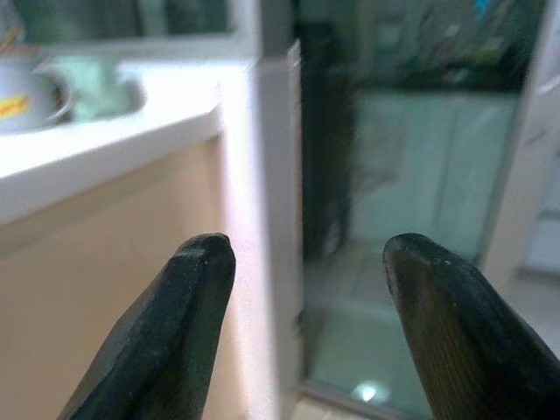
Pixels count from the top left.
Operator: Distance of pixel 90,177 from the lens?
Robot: Approximately 33.3 centimetres.
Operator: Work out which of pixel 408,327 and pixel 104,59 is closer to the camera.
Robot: Pixel 408,327.
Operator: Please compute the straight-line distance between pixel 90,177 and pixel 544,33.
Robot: Approximately 61.5 centimetres.
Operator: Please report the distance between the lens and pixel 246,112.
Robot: Approximately 51.1 centimetres.
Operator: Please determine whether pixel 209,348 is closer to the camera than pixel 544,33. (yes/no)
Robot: Yes.
